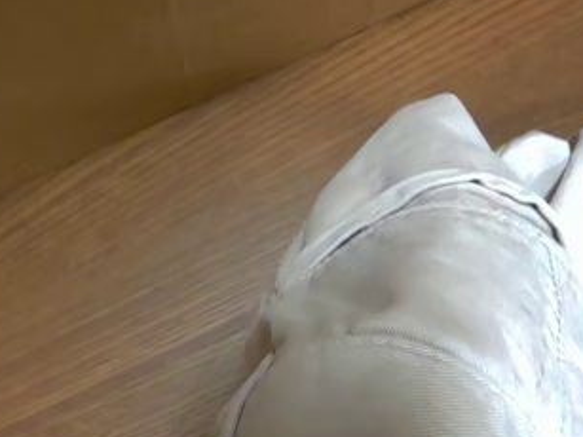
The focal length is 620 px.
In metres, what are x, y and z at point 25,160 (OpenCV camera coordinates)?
(-0.187, -0.041, 0.424)

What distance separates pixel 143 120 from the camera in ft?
1.49

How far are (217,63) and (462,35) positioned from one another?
0.633 ft

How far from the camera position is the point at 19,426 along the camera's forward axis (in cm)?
39.2

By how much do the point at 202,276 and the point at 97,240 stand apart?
82mm

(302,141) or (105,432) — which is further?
(302,141)

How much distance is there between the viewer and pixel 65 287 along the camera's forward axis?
1.396ft

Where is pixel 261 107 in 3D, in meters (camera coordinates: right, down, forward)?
(-0.024, -0.083, 0.473)

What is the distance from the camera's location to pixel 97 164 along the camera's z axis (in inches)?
18.03

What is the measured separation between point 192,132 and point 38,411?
227 millimetres

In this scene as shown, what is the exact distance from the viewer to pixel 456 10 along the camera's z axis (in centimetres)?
49.8

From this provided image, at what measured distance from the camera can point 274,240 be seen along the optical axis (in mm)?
436

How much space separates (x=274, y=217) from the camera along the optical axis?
442 mm

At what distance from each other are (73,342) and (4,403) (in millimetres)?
61

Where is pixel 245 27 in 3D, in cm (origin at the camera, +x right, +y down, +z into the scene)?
(-3.1, -12.4, 41.2)

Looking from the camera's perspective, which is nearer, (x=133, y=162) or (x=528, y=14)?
(x=133, y=162)

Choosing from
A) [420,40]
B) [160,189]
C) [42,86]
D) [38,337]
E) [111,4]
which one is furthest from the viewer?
[420,40]

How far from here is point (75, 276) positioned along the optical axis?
42.8cm

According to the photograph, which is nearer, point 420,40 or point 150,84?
point 150,84

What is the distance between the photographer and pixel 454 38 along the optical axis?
1.606ft

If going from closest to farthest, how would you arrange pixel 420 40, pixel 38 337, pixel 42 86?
pixel 42 86 → pixel 38 337 → pixel 420 40

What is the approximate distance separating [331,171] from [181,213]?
11.3 cm

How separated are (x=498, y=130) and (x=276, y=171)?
164 millimetres
